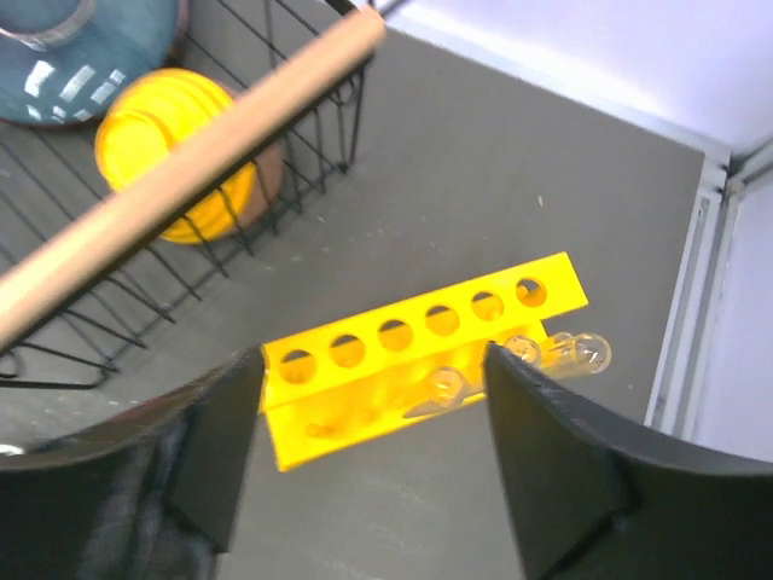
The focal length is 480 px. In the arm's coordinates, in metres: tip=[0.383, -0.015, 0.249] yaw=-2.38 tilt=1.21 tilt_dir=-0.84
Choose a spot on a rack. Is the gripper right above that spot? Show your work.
Rack: pixel (411, 332)
Where the gripper would land: (351, 416)
Error right in the image ≈ 0.034 m
Error up in the image ≈ 0.047 m
Image right, in the arm's axes = (cos(yaw), sin(yaw)) = (cos(-2.38), sin(-2.38)) = (-0.724, -0.690)
Image up, in the arm's axes = (-sin(yaw), cos(yaw)) = (0.690, -0.724)
Move = error right × image right + error up × image up = 0.034 × (-0.724, -0.690) + 0.047 × (0.690, -0.724) = (0.008, -0.057) m
New position = tip + move = (0.383, -0.015) + (0.008, -0.057) = (0.391, -0.072) m
Length of the move = √(0.008² + (-0.057)²) = 0.058 m
Lined up (within 0.02 m)? 0.058 ≥ 0.02, so no
